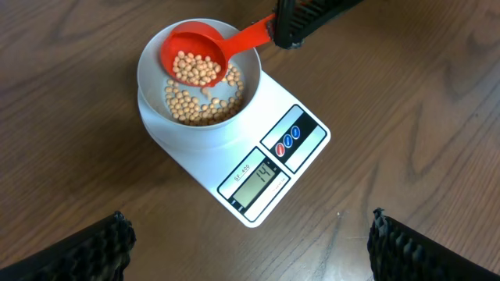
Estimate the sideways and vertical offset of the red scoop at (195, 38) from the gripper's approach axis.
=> In the gripper's own frame, pointing the fingers straight at the red scoop at (195, 38) calls for a shift of 5.3 cm left and 5.3 cm up.
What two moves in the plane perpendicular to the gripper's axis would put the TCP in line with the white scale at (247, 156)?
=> To line the gripper up with the white scale at (247, 156) in its own frame, it should move 0.5 cm left and 7.2 cm down.
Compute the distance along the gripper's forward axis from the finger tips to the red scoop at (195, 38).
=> The forward distance from the fingertips along the gripper's pointing direction to the red scoop at (195, 38) is 19.1 cm.
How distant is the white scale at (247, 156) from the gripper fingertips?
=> The distance from the fingertips to the white scale at (247, 156) is 19.6 cm.
